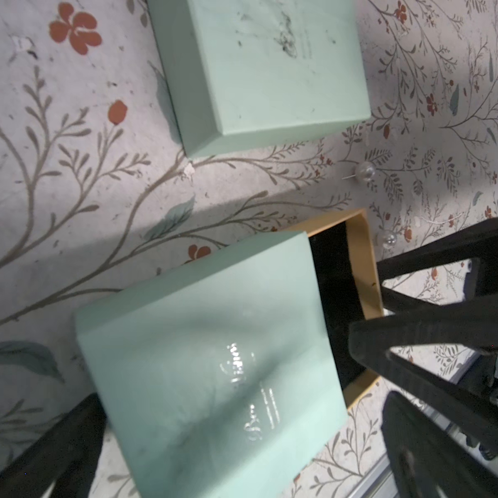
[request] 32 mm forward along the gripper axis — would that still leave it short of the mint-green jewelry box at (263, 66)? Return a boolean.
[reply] true
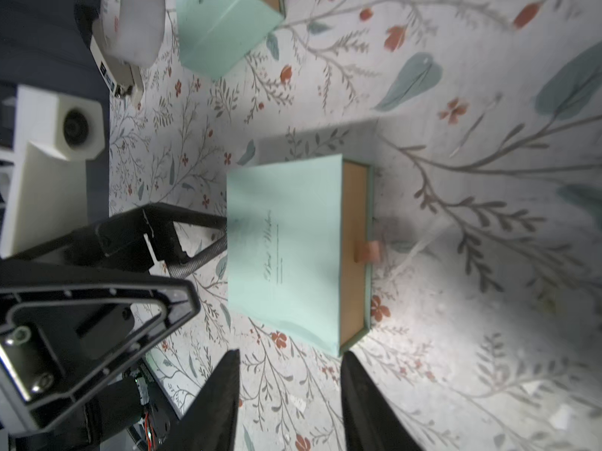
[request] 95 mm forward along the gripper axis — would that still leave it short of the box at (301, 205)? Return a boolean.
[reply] false
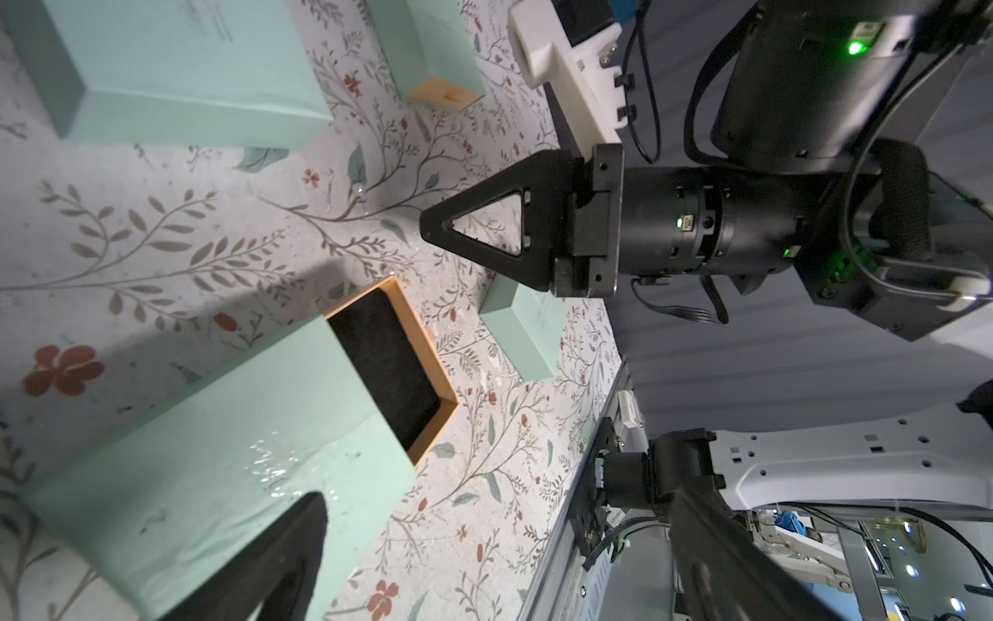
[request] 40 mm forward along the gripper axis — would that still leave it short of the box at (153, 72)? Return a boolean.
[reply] true
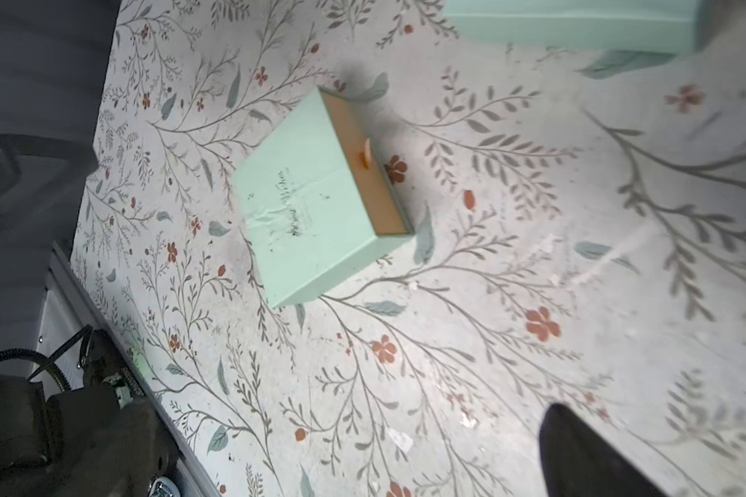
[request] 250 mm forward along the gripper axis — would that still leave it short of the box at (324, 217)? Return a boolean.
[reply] false
